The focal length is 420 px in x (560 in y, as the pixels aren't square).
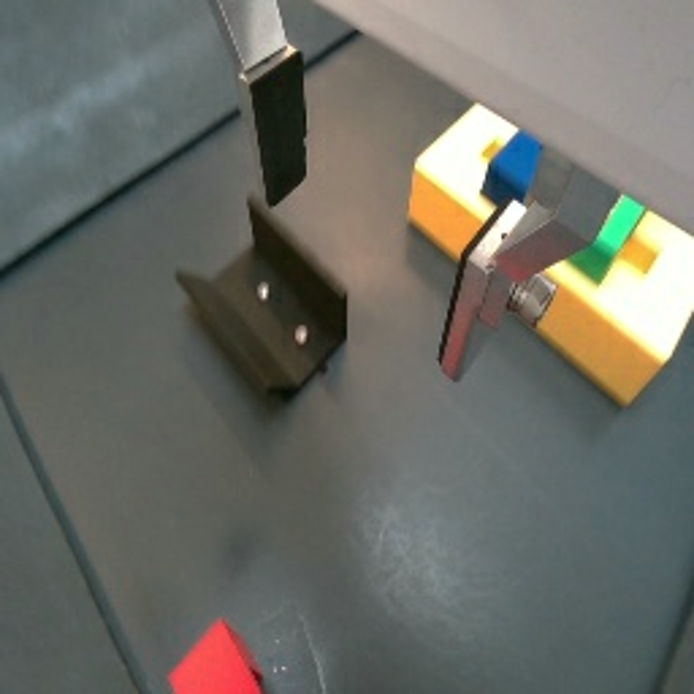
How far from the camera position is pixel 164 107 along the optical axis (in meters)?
0.457

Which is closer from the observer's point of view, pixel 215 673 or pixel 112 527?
pixel 215 673

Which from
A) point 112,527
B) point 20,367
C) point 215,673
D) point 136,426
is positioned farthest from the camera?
point 20,367

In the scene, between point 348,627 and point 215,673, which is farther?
point 348,627

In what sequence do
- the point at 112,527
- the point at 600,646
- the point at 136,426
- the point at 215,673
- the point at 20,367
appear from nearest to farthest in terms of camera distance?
the point at 215,673, the point at 600,646, the point at 112,527, the point at 136,426, the point at 20,367

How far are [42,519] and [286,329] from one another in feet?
0.660

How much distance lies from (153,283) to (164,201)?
8.3 centimetres

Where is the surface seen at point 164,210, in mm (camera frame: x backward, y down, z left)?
(-432, -105, 180)

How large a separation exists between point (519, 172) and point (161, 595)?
352 millimetres

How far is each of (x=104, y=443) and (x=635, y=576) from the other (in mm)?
390

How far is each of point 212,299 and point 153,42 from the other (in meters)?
0.257

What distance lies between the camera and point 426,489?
311 millimetres

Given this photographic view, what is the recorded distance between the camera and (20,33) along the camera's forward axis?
394mm

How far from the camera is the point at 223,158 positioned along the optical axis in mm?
468

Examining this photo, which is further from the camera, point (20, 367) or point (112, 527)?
point (20, 367)

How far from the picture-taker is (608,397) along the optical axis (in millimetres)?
343

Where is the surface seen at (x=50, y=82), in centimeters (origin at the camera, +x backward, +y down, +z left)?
(-40.7, -19.3, 28.1)

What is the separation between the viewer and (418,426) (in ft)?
1.089

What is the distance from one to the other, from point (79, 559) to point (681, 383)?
47.6 cm

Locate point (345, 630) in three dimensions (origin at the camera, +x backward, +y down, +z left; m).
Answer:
(-0.272, 0.138, -0.004)

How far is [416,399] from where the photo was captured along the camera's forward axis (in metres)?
0.342

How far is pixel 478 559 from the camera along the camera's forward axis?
289mm

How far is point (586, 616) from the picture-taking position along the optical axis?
0.275 meters
